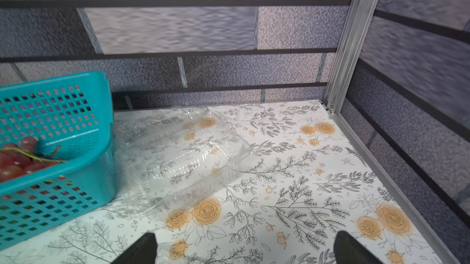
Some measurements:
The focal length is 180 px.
The axial distance from the jaws to the teal basket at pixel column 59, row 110 is 27.0 cm.
I need to move sideways to line up with the teal basket, and the move is 35.7 cm to the left.
